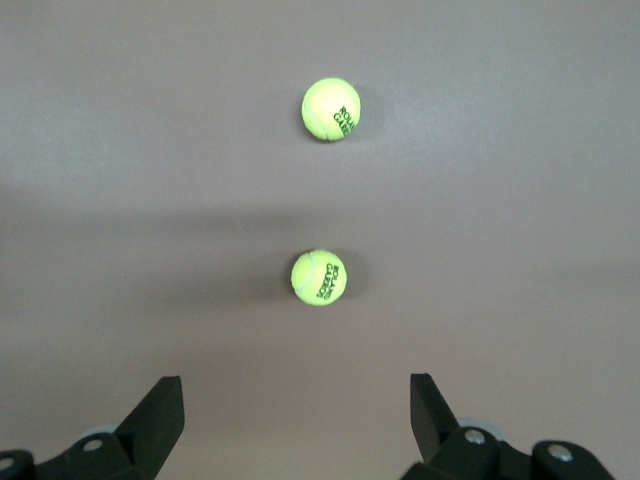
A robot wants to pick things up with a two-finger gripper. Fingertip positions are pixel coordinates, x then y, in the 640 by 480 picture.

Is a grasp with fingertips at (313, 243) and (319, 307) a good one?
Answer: Yes

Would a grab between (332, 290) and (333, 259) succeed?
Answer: No

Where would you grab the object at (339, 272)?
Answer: [[284, 271], [353, 280]]

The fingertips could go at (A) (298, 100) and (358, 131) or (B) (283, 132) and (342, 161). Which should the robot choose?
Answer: A

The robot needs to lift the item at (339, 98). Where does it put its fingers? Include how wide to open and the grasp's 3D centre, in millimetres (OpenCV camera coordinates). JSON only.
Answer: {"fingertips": [[293, 112], [367, 108]], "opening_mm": 86, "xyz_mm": [9, -153, 452]}

